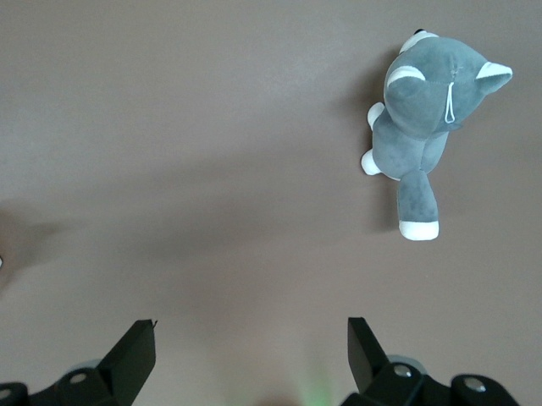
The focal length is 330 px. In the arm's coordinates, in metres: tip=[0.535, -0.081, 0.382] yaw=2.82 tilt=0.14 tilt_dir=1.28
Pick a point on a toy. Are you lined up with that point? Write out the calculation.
Toy: pixel (439, 79)
Where the gripper would land: (262, 180)
Gap right in the image: about 0.201 m
Gap up in the image: about 0.140 m
Image right, in the arm's axes = (cos(yaw), sin(yaw)) = (cos(2.82), sin(2.82)) = (-0.949, 0.316)
Image up, in the arm's axes = (-sin(yaw), cos(yaw)) = (-0.316, -0.949)
Move = gap right * image right + gap up * image up = 0.201 * (-0.949, 0.316) + 0.140 * (-0.316, -0.949) = (-0.235, -0.069) m
New position = tip + move = (0.535, -0.081) + (-0.235, -0.069) = (0.300, -0.150) m
Length of the move = sqrt((-0.235)^2 + (-0.069)^2) = 0.245 m
Lined up (within 0.02 m)? 0.245 >= 0.02, so no
